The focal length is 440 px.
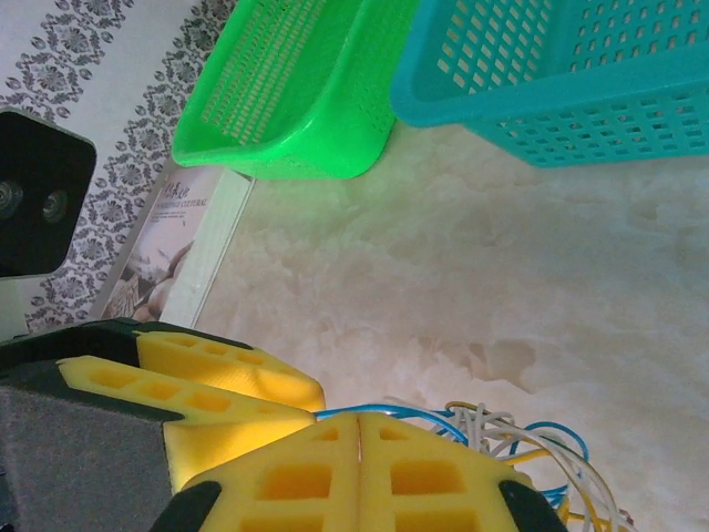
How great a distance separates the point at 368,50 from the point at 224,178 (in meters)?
0.242

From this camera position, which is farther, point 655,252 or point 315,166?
point 315,166

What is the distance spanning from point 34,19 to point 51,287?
33.4 centimetres

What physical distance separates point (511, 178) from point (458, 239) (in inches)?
2.08

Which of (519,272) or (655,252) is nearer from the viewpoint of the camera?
(655,252)

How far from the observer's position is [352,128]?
33.6 centimetres

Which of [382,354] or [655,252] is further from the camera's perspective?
[382,354]

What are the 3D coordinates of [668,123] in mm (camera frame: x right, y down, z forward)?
(137, -64, 188)

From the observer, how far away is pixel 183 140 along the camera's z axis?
45.7cm

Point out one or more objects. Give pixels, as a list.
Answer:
- cables (521, 436)

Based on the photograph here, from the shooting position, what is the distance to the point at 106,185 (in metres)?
0.609

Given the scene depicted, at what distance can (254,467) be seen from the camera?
0.068 m

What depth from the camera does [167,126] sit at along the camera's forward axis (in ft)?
2.142

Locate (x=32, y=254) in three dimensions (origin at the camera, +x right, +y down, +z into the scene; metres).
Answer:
(-0.093, -0.005, 0.125)

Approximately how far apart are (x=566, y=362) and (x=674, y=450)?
0.056m

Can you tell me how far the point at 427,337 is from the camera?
0.283 meters

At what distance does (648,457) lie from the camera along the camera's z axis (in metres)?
0.188

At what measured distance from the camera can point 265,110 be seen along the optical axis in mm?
523
